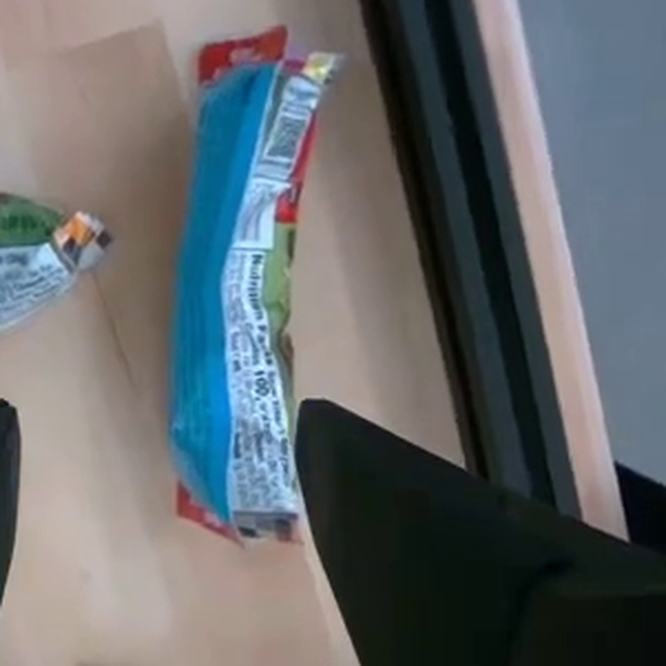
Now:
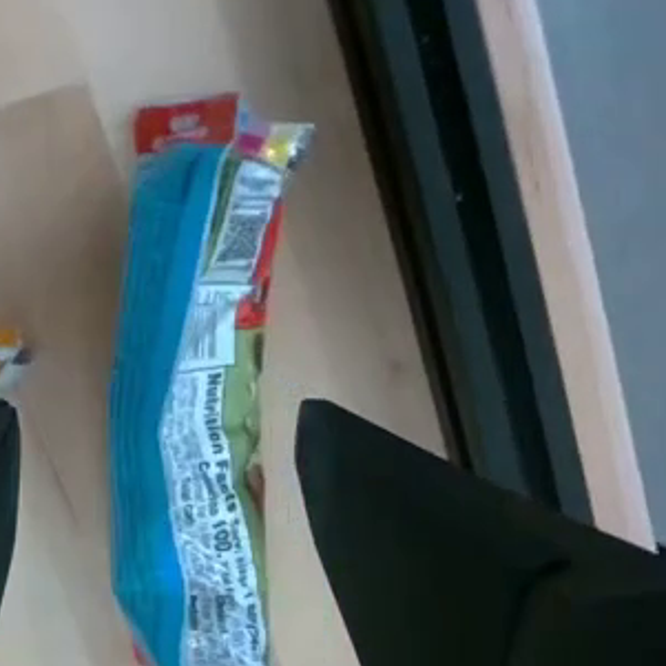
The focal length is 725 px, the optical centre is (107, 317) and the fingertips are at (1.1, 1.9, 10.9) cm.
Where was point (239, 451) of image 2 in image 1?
[274, 322]
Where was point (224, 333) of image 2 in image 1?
[266, 221]
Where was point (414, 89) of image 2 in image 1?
[421, 38]
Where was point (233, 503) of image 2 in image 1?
[270, 359]
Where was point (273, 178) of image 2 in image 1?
[313, 90]
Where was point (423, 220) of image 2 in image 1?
[426, 143]
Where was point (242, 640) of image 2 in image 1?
[275, 468]
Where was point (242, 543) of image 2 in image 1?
[276, 390]
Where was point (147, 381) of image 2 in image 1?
[206, 256]
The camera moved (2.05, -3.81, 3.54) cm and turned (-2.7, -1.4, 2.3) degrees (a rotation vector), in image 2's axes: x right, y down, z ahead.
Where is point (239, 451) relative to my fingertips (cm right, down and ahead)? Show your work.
Same point in image 1: (274, 322)
Lens distortion: small
Without the rotation = (274, 322) rotated by (2.7, 1.4, -2.3) degrees = (292, 281)
Shift in y = 281 - 451 = -170 px
Pixels from centre = 281 - 317 = -36 px
Depth = (focal length × move down - pixels from centre × move ahead) / shift = (725 × (-3.81) - (-36) × 3.54) / (-170) = (-2762.25 - (-127.44)) / (-170) = -2634.81 / (-170) = 15.5 cm
Right of the camera = (x - centre x) × depth / focal length = (239 - 107) × 15.5 / 725 = 2.8 cm
Down from the camera = (y - centre y) × depth / focal length = (451 - 317) × 15.5 / 725 = 2.9 cm
Offset = (right, down, depth) - fingertips = (2.8, 2.9, 15.5) - (1.1, 1.9, 10.9) = (1.7, 1.0, 4.6) cm
Between the fingers? no
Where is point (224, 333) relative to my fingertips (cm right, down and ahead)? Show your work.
Same point in image 1: (266, 221)
Lens distortion: small
Without the rotation = (266, 221) rotated by (2.7, 1.4, -2.3) degrees = (281, 179)
Shift in y = 179 - 333 = -154 px
Pixels from centre = 179 - 317 = -138 px
Depth = (focal length × move down - pixels from centre × move ahead) / shift = (725 × (-3.81) - (-138) × 3.54) / (-154) = (-2762.25 - (-488.52)) / (-154) = -2273.73 / (-154) = 14.8 cm
Right of the camera = (x - centre x) × depth / focal length = (224 - 107) × 14.8 / 725 = 2.4 cm
Down from the camera = (y - centre y) × depth / focal length = (333 - 317) × 14.8 / 725 = 0.3 cm
Offset = (right, down, depth) - fingertips = (2.4, 0.3, 14.8) - (1.1, 1.9, 10.9) = (1.3, -1.6, 3.9) cm
Between the fingers? no
